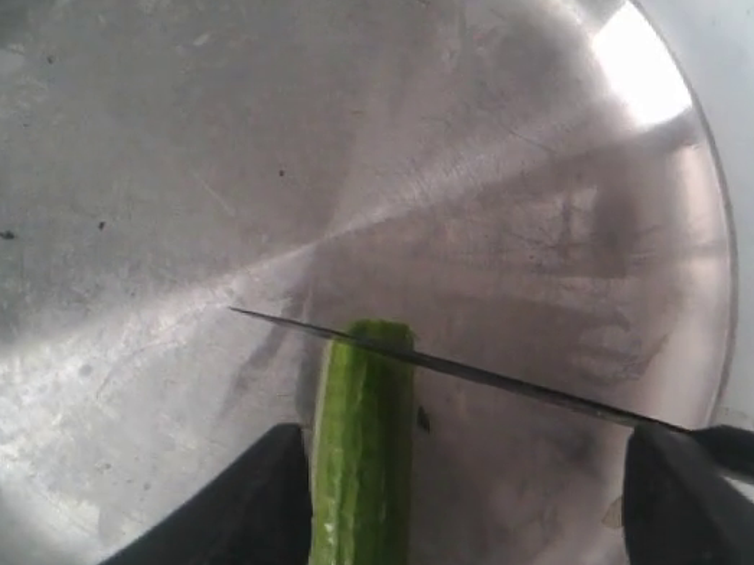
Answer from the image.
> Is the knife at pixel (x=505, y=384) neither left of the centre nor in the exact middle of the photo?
Yes.
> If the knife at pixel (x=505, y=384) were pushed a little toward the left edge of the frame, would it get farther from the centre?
No.
